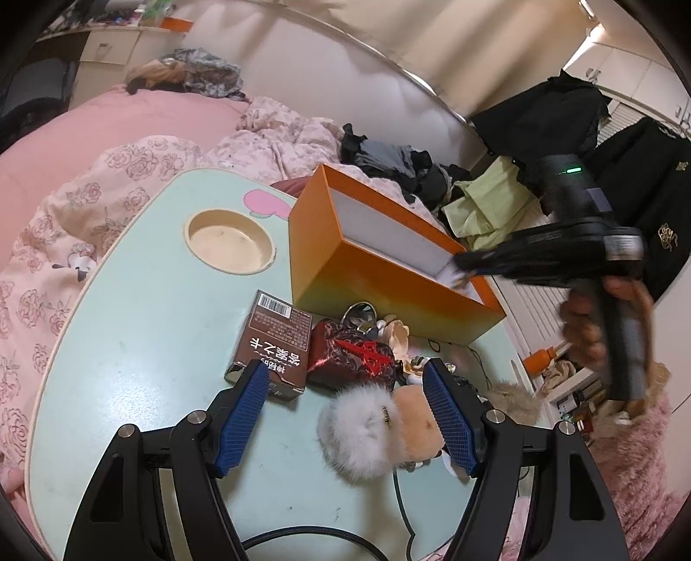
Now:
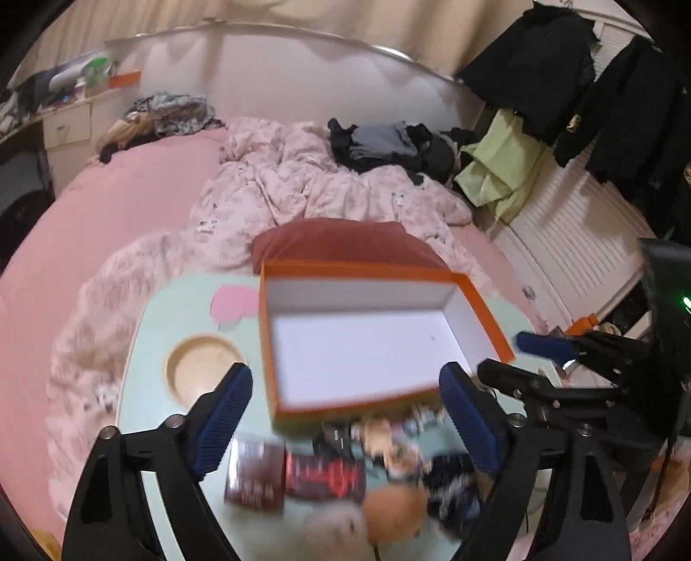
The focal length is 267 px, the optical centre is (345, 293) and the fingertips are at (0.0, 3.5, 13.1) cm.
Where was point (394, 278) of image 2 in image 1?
[413, 230]
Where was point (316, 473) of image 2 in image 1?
[350, 343]
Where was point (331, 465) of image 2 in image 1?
[363, 341]
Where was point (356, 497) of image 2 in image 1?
[387, 385]
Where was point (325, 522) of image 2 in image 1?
[356, 405]
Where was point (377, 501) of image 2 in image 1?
[408, 395]
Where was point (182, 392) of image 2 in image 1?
[198, 252]
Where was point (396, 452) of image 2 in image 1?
[416, 361]
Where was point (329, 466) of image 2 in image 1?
[362, 341]
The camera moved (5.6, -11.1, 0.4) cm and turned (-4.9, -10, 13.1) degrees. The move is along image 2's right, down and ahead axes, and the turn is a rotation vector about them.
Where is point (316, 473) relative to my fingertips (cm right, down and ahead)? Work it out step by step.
Same point in image 1: (350, 343)
Lens distortion: too large to triangulate
Estimated depth ≈ 15.4 cm
Right of the camera ≈ -2.0 cm
Down from the camera ≈ 12.5 cm
From the fingertips = (right, down, depth) - fingertips = (-2.0, 12.5, 15.4) - (0.0, 3.5, 13.1) = (-2.0, 9.0, 2.3) cm
Between the fingers? no
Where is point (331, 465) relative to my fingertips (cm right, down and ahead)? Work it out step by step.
Same point in image 1: (363, 341)
Lens distortion: too large to triangulate
Estimated depth ≈ 16.0 cm
Right of the camera ≈ -1.0 cm
Down from the camera ≈ 12.1 cm
From the fingertips = (right, down, depth) - fingertips = (-1.0, 12.1, 16.0) - (0.0, 3.5, 13.1) = (-1.0, 8.6, 2.9) cm
Between the fingers? no
